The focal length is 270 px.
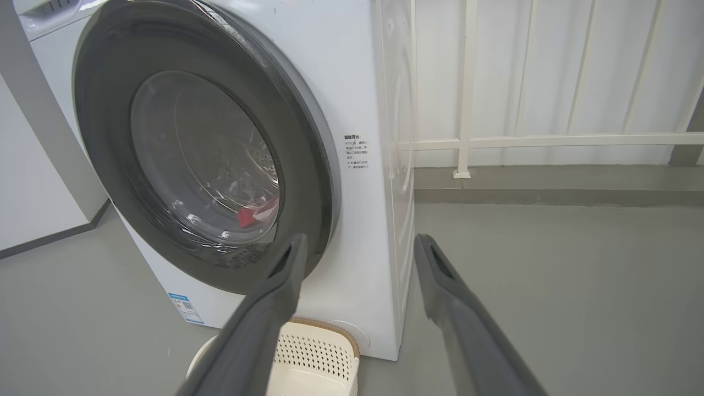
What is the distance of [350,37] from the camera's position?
0.302 m

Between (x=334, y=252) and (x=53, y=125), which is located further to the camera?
(x=53, y=125)

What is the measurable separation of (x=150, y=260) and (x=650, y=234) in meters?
1.522

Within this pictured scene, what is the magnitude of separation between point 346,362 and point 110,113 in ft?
2.053

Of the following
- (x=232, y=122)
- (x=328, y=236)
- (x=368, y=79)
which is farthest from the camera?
(x=232, y=122)

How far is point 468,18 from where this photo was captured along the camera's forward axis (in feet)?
3.218

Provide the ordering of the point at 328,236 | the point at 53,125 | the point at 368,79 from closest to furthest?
the point at 368,79, the point at 328,236, the point at 53,125

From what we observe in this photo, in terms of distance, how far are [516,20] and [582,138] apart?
21.47 inches

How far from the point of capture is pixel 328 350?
1.882ft

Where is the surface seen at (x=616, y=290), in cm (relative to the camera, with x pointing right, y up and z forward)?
(71.4, -18.8, 69.6)

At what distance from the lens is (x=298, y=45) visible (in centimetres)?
32.1

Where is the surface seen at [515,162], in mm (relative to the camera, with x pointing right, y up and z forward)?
(801, 283, 1304)

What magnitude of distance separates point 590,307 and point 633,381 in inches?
7.80

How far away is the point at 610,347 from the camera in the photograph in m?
0.567

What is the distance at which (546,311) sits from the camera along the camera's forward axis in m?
0.676

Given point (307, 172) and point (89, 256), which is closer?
point (307, 172)

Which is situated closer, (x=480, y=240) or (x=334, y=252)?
(x=334, y=252)

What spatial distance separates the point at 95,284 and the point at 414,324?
124.4 cm

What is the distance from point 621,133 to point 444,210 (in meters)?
0.768

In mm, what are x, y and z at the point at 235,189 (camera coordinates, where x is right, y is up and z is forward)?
(-246, 65, 568)

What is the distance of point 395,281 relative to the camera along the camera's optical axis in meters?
0.522

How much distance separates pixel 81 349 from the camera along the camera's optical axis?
76.1cm

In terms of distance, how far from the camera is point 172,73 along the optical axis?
396mm
